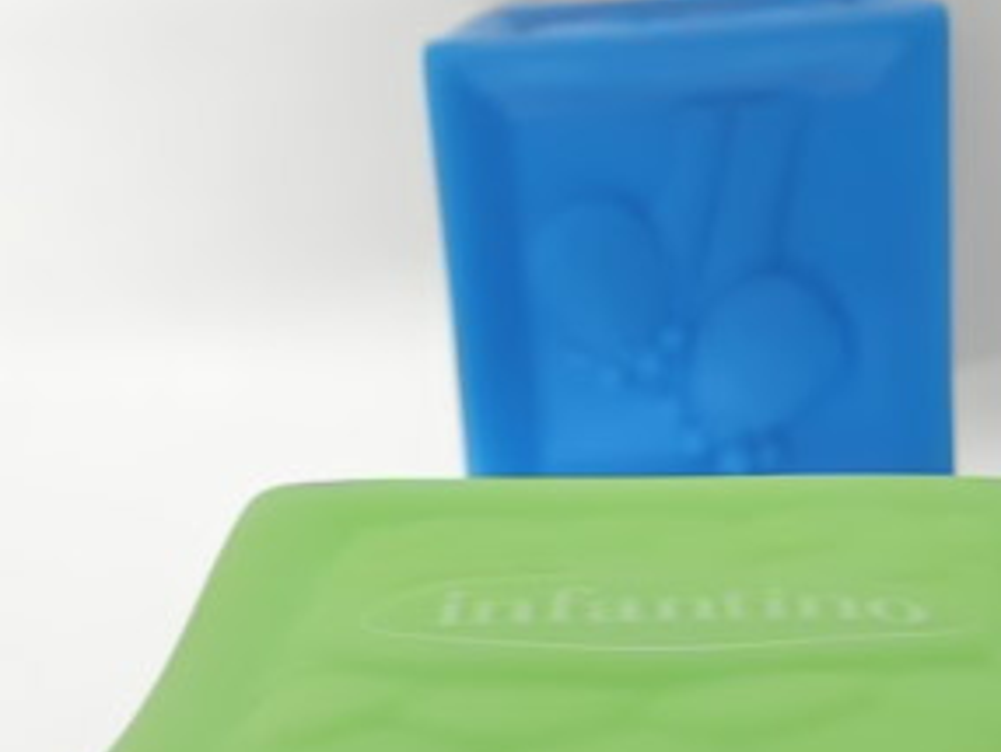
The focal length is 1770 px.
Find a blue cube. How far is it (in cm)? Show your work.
Position in the image: (694, 183)
Edges: (447, 232), (948, 226)
Apparent size = √((948 − 447)² + (232 − 226)²) = 501 px
Real size ≈ 5.3 cm
Distance = focal length × real size ÷ apparent size = 1770 × 5.3 ÷ 501 = 18.7 cm
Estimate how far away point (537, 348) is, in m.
0.19
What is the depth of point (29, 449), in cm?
24.7
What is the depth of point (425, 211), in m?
0.24
